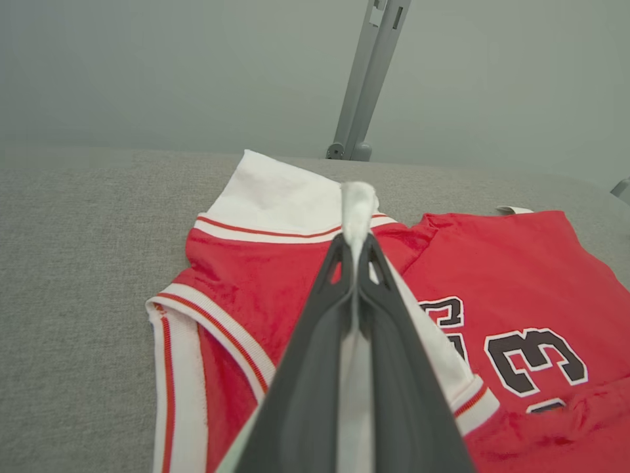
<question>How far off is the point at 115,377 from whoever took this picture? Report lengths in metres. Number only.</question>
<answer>0.165</answer>
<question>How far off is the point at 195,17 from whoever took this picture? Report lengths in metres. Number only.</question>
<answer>0.467</answer>
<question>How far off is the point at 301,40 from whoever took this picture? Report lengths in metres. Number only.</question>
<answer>0.517</answer>
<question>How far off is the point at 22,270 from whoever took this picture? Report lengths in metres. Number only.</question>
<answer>0.196</answer>
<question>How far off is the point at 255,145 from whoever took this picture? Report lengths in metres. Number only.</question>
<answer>0.633</answer>
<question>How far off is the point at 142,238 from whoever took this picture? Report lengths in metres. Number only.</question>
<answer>0.229</answer>
